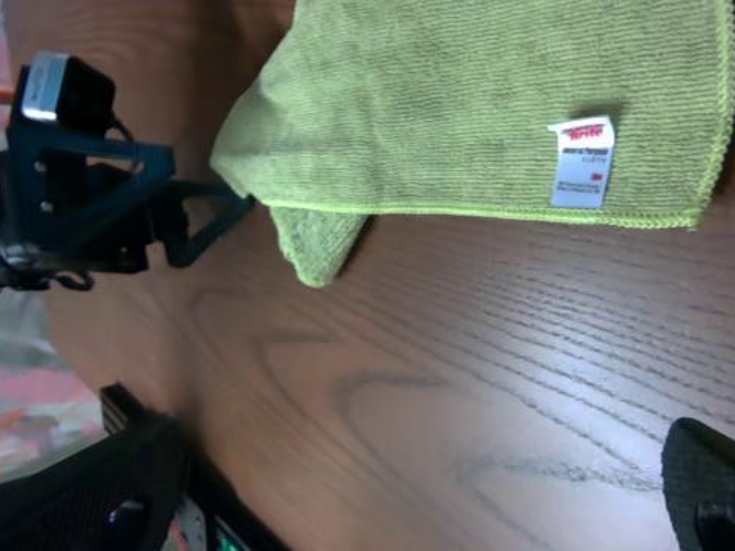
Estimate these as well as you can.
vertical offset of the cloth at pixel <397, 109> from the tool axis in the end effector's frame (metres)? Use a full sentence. To bring the jaws onto the cloth at pixel <397, 109> vertically in the wrist view, the gripper should travel 0.044 meters up.
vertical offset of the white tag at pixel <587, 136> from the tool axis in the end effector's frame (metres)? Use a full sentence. To bring the jaws onto the white tag at pixel <587, 136> vertically in the wrist view, the gripper should travel 0.042 meters up.
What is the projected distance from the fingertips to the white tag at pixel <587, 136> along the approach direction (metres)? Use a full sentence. Along where the gripper points, the separation between its tips and the white tag at pixel <587, 136> is 0.113 meters.
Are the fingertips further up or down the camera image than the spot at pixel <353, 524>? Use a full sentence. In the camera image, the fingertips appear further up.
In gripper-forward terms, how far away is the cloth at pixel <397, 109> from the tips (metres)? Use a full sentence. The gripper's remaining advance to be level with the cloth at pixel <397, 109> is 0.173 meters.
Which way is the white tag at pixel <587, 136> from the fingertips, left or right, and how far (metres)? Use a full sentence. I need to move sideways to line up with the white tag at pixel <587, 136>, and the move is 0.061 meters right.
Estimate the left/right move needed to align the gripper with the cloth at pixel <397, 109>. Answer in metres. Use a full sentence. The left/right displacement of the cloth at pixel <397, 109> relative to the tool tip is 0.011 meters left.
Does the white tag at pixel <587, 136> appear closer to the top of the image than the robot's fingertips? Yes.
